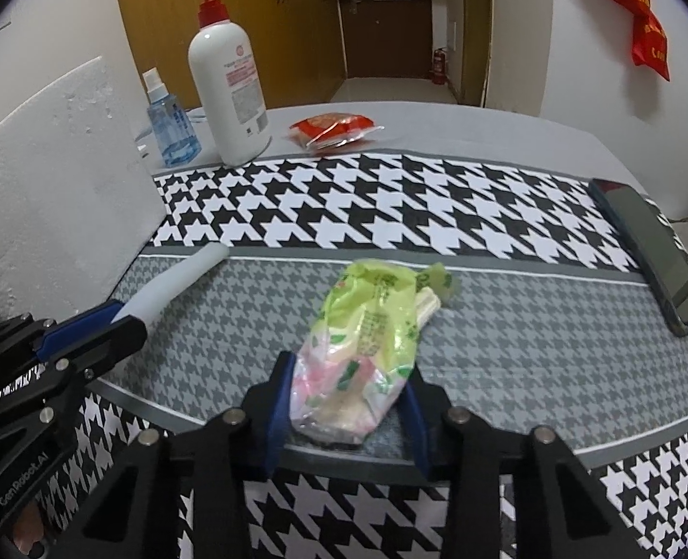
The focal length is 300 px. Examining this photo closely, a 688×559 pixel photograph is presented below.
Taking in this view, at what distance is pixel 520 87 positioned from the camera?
969mm

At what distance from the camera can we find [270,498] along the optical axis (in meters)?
0.10

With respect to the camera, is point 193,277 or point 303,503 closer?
point 303,503

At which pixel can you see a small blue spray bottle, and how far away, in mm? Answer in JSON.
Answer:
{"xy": [170, 122], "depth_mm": 265}

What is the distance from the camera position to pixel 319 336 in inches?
4.29

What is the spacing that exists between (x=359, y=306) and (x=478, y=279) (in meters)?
0.08

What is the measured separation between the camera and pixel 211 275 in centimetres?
17.7

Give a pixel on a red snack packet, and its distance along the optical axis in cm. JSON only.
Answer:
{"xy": [332, 127], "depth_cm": 24.1}

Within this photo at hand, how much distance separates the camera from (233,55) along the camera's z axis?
189 millimetres

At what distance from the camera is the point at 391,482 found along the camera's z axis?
97 millimetres

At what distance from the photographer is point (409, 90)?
2574 millimetres

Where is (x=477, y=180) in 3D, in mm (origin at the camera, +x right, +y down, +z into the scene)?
(107, -80, 212)

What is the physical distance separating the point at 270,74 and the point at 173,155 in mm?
1436

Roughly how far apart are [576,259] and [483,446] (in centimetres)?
16.0

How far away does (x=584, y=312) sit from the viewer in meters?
0.13

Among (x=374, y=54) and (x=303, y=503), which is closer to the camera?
(x=303, y=503)

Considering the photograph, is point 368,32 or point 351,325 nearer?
point 351,325

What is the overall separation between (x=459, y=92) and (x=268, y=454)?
295.1 centimetres

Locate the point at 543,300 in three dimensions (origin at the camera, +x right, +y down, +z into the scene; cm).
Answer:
(11.2, 1.2, 13.9)

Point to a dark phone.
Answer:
[650,248]

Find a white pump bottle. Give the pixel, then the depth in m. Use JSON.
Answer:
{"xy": [228, 79], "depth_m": 0.199}
